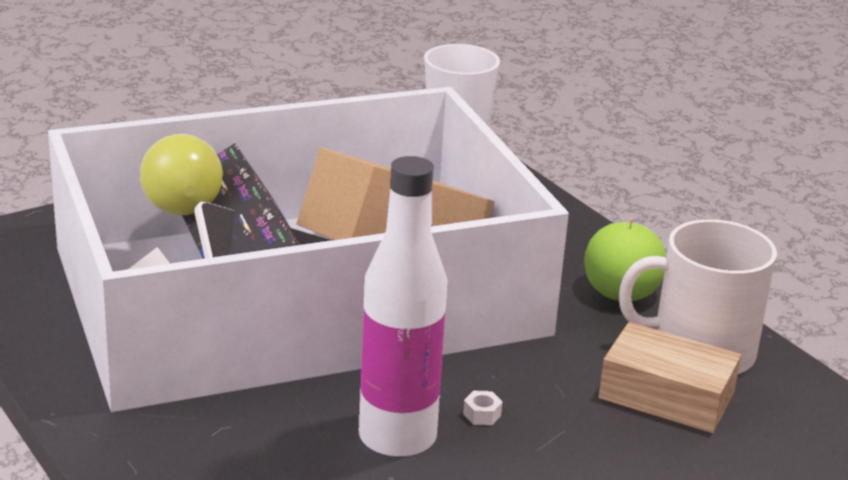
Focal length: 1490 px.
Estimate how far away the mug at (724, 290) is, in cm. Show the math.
Physical size ≈ 10.1 cm
Edges: (653, 257), (765, 310)
Apparent size = sqrt((765 - 653)^2 + (310 - 257)^2) = 124 px
Distance = focal length * physical size / apparent size = 1490 * 10.1 / 124 = 121.4 cm
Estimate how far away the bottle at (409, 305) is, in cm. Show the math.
Physical size ≈ 5.9 cm
Edges: (364, 304), (445, 307)
Apparent size = sqrt((445 - 364)^2 + (307 - 304)^2) = 81 px
Distance = focal length * physical size / apparent size = 1490 * 5.9 / 81 = 108.5 cm
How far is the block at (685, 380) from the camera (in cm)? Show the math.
Physical size ≈ 10.5 cm
Edges: (606, 356), (732, 395)
Apparent size = sqrt((732 - 606)^2 + (395 - 356)^2) = 132 px
Distance = focal length * physical size / apparent size = 1490 * 10.5 / 132 = 118.5 cm
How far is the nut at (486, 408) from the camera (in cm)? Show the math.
Physical size ≈ 2.9 cm
Edges: (464, 408), (501, 408)
Apparent size = 501 - 464 = 37 px
Distance = focal length * physical size / apparent size = 1490 * 2.9 / 37 = 116.8 cm
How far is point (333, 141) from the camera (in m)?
1.403
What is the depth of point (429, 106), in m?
1.423
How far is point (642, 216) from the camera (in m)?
3.149
